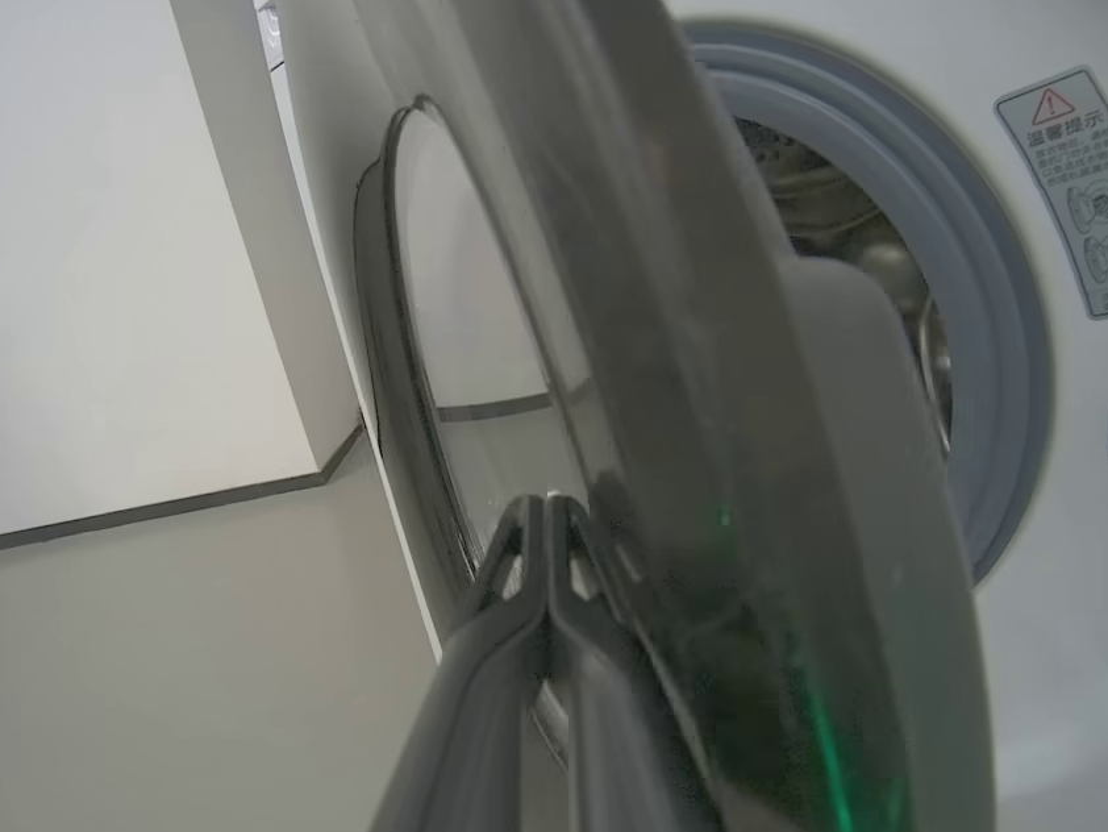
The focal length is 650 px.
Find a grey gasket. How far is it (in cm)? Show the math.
Location: (1000, 332)
Edges: (798, 38), (1036, 481)
Size in pixels = sqrt((1036 - 798)^2 + (481 - 38)^2) = 503 px
Real size ≈ 17.4 cm
Distance = focal length * real size / size in pixels = 650 * 17.4 / 503 = 22.5 cm
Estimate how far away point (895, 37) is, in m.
0.202
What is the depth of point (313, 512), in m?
1.436
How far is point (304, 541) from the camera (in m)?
1.298
